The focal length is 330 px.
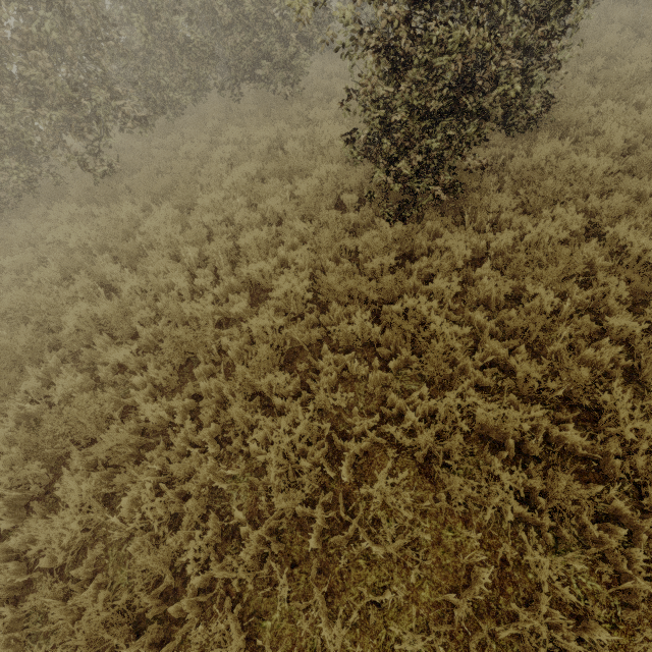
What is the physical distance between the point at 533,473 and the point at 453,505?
88 centimetres

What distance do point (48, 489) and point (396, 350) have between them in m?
5.13

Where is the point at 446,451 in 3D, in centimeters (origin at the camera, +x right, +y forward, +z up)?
(143, 387, -149)

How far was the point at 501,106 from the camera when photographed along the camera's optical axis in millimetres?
5148

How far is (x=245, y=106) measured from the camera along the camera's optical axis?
1101 cm

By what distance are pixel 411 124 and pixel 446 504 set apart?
4.85 metres

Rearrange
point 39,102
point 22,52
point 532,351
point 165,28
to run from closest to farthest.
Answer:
point 532,351
point 22,52
point 39,102
point 165,28

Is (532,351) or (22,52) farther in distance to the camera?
(22,52)

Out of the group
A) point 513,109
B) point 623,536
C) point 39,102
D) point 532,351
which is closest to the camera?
point 623,536

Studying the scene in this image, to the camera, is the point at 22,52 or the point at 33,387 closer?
the point at 33,387

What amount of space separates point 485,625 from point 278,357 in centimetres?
357

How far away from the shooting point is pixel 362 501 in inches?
146

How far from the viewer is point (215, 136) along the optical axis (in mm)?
10648

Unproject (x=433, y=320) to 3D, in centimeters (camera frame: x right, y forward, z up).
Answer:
(148, 448, 8)

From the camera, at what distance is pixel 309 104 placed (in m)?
10.6

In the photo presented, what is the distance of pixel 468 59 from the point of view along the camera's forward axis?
156 inches

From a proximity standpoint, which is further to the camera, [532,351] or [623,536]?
[532,351]

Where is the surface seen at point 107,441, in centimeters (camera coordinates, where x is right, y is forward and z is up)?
(-285, 425, -151)

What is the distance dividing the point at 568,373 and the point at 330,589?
3.50 meters

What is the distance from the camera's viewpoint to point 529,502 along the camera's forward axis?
3.44m

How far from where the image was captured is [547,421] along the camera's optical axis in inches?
135

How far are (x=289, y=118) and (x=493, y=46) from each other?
7565 mm

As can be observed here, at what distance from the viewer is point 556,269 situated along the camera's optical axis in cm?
455
